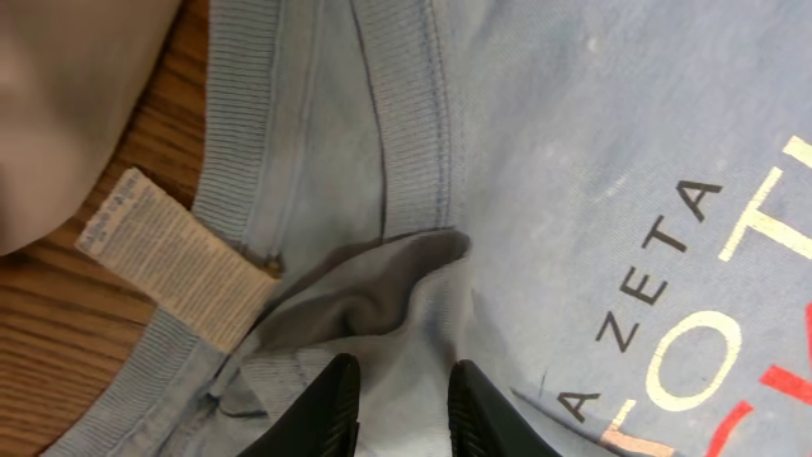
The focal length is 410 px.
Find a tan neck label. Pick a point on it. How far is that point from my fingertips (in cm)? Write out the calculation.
Where the fingertips would meet: pixel (403, 375), depth ≈ 9.5 cm
Tan neck label: pixel (166, 254), depth ≈ 10.9 cm
Ahead = object depth − fingertip depth = 10.9 − 9.5 = 1.4 cm
Right of the fingertips ≈ -6.3 cm
Down from the fingertips ≈ -2.7 cm
Total distance = √(ahead² + right² + down²) = √(1.4² + (-6.3)² + (-2.7)²) = 7.0 cm
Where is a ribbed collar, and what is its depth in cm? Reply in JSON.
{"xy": [412, 140], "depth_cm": 10.8}
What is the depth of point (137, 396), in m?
0.120
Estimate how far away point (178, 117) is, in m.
0.100
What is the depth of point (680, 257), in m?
0.128
